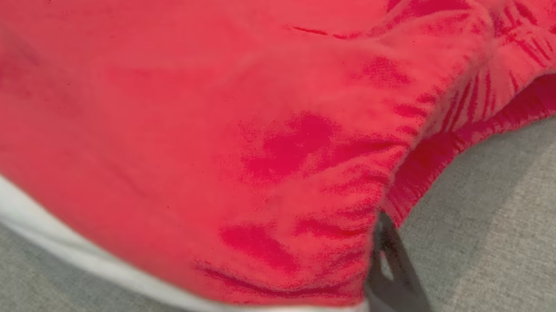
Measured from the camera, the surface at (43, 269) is 202 mm away.
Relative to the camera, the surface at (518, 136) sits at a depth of 183 mm.
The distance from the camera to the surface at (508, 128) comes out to 181 mm.
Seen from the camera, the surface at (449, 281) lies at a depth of 149 mm.
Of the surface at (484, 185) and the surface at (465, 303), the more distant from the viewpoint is the surface at (484, 185).
